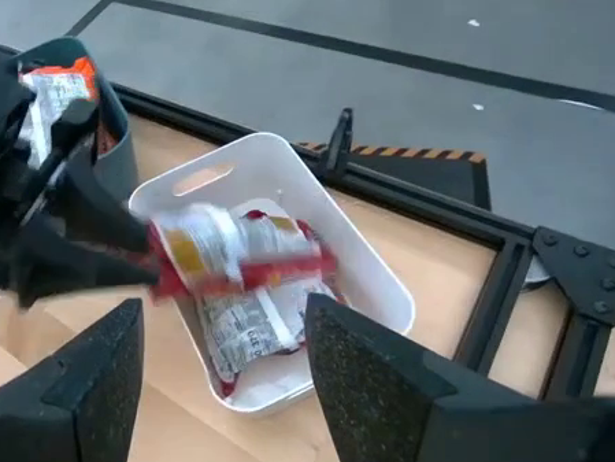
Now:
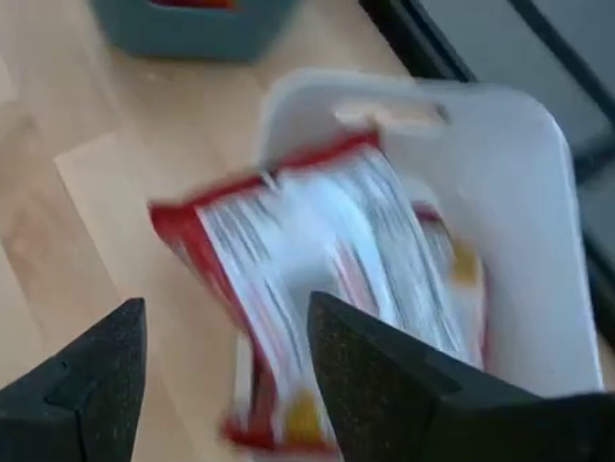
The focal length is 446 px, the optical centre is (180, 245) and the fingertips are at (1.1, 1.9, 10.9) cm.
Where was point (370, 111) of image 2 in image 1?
[189, 181]
